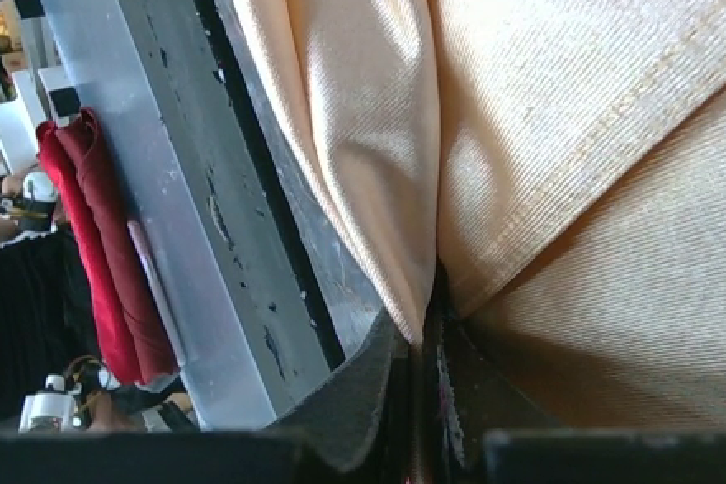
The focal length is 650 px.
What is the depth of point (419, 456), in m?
0.11
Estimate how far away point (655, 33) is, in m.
0.08
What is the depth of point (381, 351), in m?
0.11
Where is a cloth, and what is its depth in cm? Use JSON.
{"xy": [73, 152], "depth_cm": 57.7}
